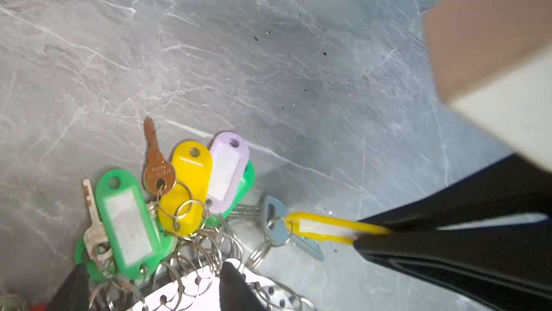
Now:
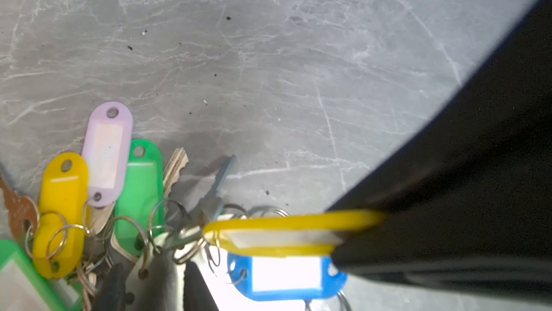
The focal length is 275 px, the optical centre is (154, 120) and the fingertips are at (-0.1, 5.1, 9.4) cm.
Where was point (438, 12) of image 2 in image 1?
[450, 123]
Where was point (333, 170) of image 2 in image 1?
[357, 193]
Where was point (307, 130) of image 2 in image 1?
[349, 159]
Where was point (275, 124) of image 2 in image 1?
[332, 144]
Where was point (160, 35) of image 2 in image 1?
[278, 40]
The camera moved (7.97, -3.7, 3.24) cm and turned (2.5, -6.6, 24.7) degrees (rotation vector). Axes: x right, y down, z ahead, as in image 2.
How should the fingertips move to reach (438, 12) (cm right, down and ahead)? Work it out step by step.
Match in image 1: (450, 123)
Lens distortion: small
Without the rotation = (450, 123) rotated by (-2.5, 6.6, -24.7) degrees = (496, -12)
Disparity in x = 496 - 438 = 58 px
Pixels from centre = 496 - 154 = 342 px
Depth = (focal length × move right - pixels from centre × move ahead) / disparity = (275 × 7.97 - 342 × 3.24) / 58 = (2191.75 - 1108.08) / 58 = 1083.67 / 58 = 18.7 cm
Right of the camera ≈ 19.4 cm
Down from the camera ≈ -6.9 cm
From the fingertips = (right, down, depth) - fingertips = (19.4, -6.9, 18.7) - (-0.1, 5.1, 9.4) = (19.5, -12.0, 9.3) cm
Between the fingers? no
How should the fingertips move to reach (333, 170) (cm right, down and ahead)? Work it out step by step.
Match in image 1: (357, 193)
Lens distortion: small
Without the rotation = (357, 193) rotated by (-2.5, 6.6, -24.7) degrees = (428, 104)
Disparity in x = 428 - 333 = 95 px
Pixels from centre = 428 - 154 = 274 px
Depth = (focal length × move right - pixels from centre × move ahead) / disparity = (275 × 7.97 - 274 × 3.24) / 95 = (2191.75 - 887.76) / 95 = 1303.99 / 95 = 13.7 cm
Right of the camera ≈ 9.0 cm
Down from the camera ≈ 2.3 cm
From the fingertips = (right, down, depth) - fingertips = (9.0, 2.3, 13.7) - (-0.1, 5.1, 9.4) = (9.1, -2.8, 4.3) cm
Between the fingers? no
